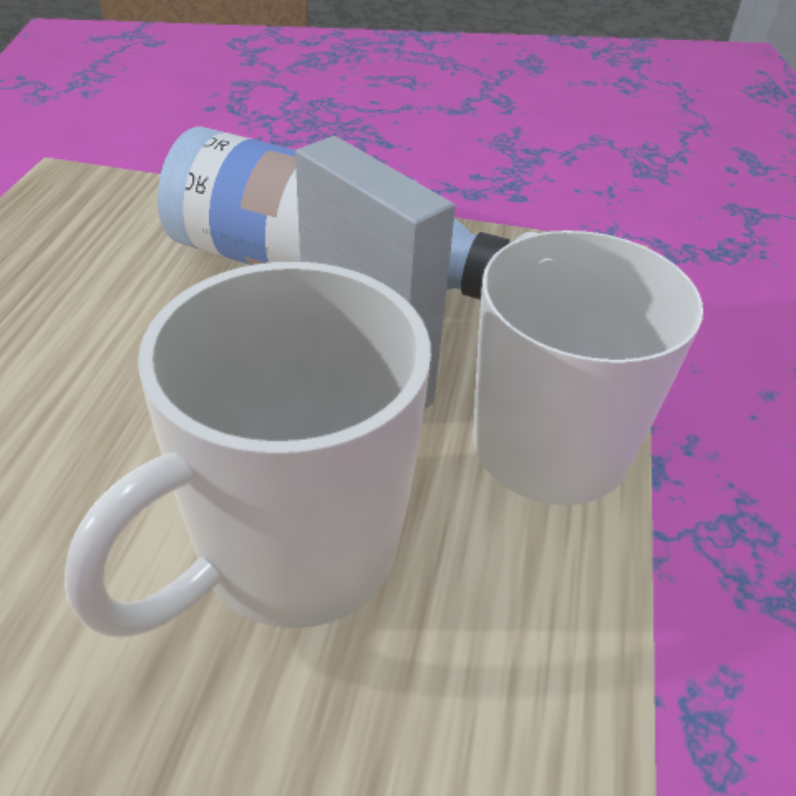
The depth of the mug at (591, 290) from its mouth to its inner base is 3.0 inches.
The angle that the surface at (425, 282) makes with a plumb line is 0 degrees.
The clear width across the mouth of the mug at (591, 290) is 2.9 inches.
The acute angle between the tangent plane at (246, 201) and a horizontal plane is 55 degrees.
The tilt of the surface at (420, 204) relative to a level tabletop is 0 degrees.
